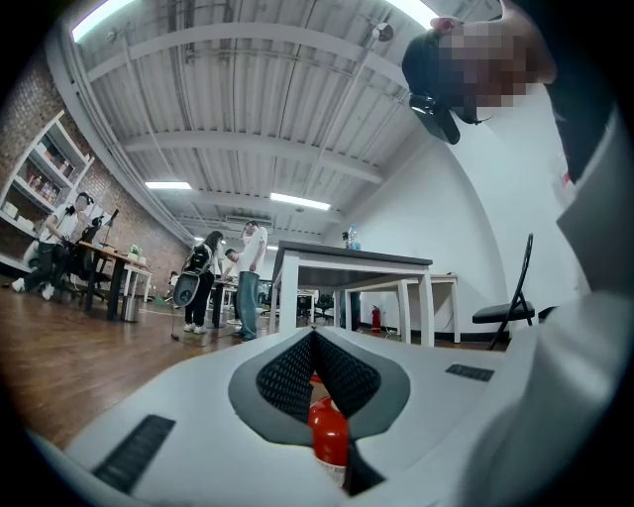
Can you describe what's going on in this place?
This is a wide fisheye view of a workshop-like room with a wooden floor, a ribbed ceiling with strip lights, and a brick wall with shelves on the left. Several people are standing or gathered around tables in the background, while someone wearing a device on their head leans in from the upper right. In the foreground, a gripper with dark textured pads surrounds a red object.
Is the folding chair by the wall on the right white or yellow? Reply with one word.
Black
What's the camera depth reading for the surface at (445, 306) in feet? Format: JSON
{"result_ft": 4.9}
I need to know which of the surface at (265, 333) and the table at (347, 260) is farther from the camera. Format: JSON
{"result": "surface at (265, 333)"}
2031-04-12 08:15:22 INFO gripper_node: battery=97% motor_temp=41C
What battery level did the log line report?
97%
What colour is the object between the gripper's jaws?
Bright red
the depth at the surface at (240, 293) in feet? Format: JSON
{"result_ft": 5.6}
